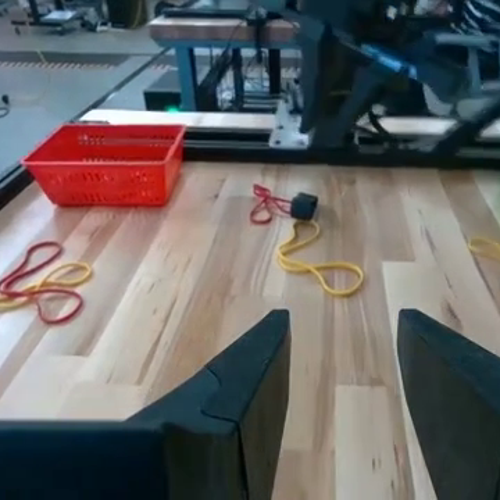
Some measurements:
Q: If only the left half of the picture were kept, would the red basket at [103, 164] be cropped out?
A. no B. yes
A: A
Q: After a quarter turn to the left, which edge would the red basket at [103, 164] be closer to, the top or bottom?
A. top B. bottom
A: B
